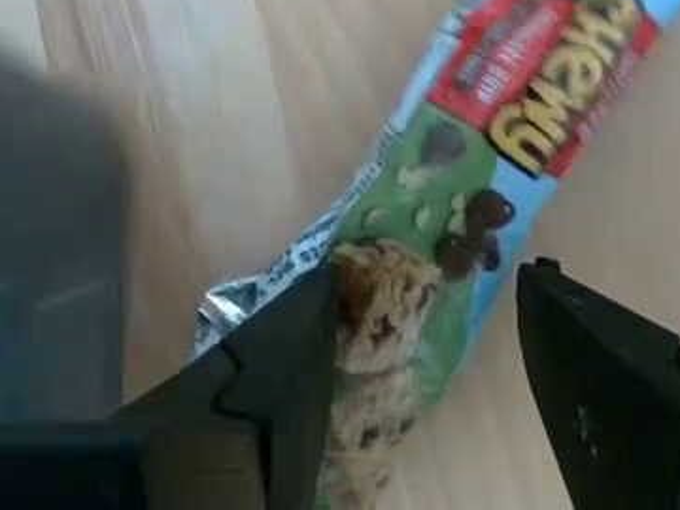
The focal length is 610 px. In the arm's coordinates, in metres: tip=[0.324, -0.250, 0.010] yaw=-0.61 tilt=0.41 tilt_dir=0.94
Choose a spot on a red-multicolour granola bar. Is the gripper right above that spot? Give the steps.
Red-multicolour granola bar: pixel (514, 153)
Where the gripper would land: (422, 282)
Offset right in the image ≈ 0.016 m
Offset up in the image ≈ 0.023 m
Image right, in the arm's axes = (cos(yaw), sin(yaw)) = (cos(-0.61), sin(-0.61)) = (0.820, -0.573)
Image up, in the arm's axes = (-sin(yaw), cos(yaw)) = (0.573, 0.820)
Move = offset right * image right + offset up * image up = 0.016 * (0.820, -0.573) + 0.023 * (0.573, 0.820) = (0.026, 0.010) m
New position = tip + move = (0.324, -0.250) + (0.026, 0.010) = (0.350, -0.240) m
Length of the move = sqrt(0.026^2 + 0.010^2) = 0.028 m
Lined up (within 0.02 m)? 0.028 >= 0.02, so no
